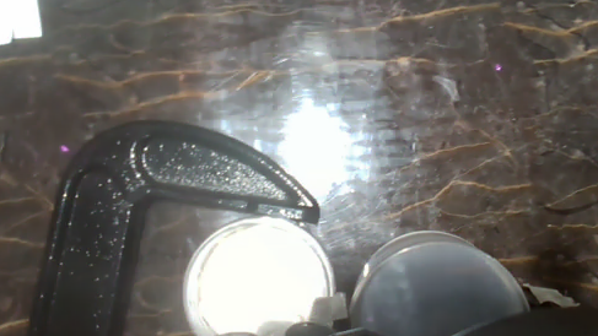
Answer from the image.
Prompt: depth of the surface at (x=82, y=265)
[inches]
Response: 12.0 inches

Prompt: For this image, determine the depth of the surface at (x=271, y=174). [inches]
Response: 11.8 inches

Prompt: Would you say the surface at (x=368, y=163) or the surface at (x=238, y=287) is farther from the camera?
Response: the surface at (x=368, y=163)

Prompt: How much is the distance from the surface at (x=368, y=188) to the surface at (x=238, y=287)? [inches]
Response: 4.3 inches

